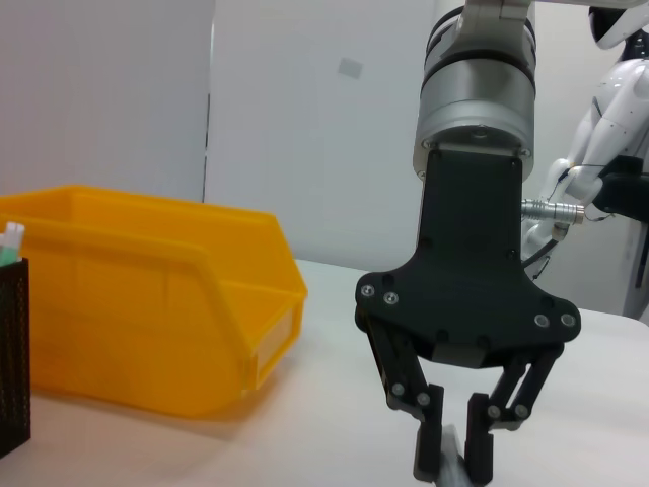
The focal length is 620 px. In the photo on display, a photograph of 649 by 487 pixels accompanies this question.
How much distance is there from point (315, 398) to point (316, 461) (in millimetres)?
82

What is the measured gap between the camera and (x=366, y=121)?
0.834 m

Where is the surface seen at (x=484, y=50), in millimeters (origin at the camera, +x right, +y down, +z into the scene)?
(77, -91, 289)

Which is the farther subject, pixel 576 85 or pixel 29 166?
pixel 576 85

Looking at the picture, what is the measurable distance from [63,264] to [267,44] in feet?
1.771

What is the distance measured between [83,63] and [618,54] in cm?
218.8

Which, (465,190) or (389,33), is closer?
(465,190)

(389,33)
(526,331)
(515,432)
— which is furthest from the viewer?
(389,33)

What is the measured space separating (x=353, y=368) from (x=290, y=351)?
59 mm

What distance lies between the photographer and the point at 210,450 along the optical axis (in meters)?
0.373

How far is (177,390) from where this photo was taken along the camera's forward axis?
0.399m

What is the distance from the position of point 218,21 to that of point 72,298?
1.859 ft

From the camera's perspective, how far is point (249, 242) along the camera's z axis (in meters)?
0.498

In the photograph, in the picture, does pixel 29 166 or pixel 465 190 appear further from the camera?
pixel 29 166

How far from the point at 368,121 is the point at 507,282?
601 mm

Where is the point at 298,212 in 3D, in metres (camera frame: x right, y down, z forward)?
(-0.027, -0.048, 0.882)

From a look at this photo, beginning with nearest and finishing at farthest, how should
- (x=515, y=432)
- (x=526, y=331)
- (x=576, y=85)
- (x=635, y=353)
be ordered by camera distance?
(x=526, y=331) → (x=515, y=432) → (x=635, y=353) → (x=576, y=85)

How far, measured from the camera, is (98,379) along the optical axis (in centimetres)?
41.1

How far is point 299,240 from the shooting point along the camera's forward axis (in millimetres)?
890

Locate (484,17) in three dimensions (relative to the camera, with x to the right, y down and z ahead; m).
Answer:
(0.077, -0.106, 0.290)

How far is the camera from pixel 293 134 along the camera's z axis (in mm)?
861

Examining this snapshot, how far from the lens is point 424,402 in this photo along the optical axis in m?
0.249

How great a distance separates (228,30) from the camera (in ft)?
2.791
